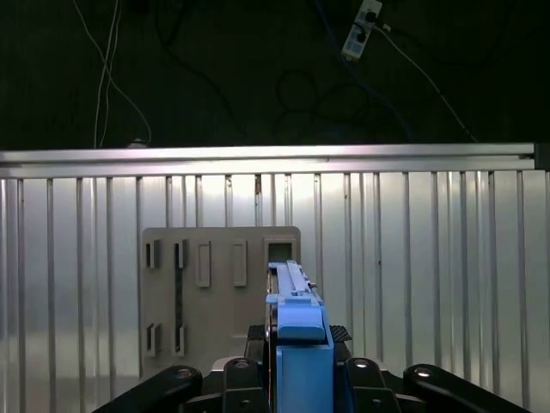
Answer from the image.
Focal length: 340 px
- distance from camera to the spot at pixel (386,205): 18 inches.
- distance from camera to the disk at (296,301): 6 inches.
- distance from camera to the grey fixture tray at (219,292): 18 inches.
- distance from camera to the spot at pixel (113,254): 18 inches.
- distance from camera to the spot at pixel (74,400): 18 inches.
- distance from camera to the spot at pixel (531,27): 51 inches.
